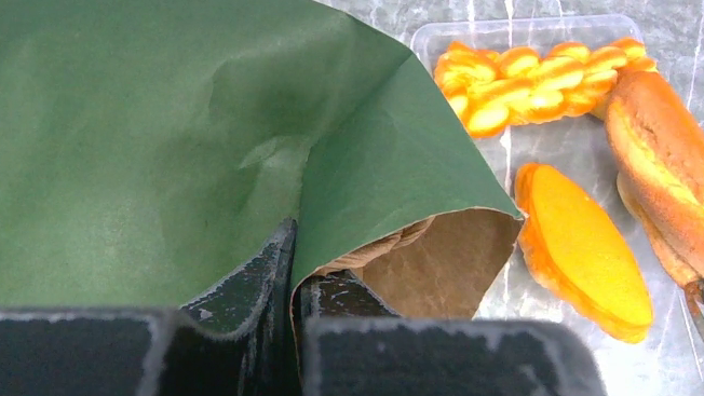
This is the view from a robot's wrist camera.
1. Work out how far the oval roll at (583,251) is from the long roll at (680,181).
92 mm
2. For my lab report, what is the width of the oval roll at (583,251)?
69 mm
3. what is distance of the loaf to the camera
362 mm
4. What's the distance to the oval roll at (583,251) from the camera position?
323 mm
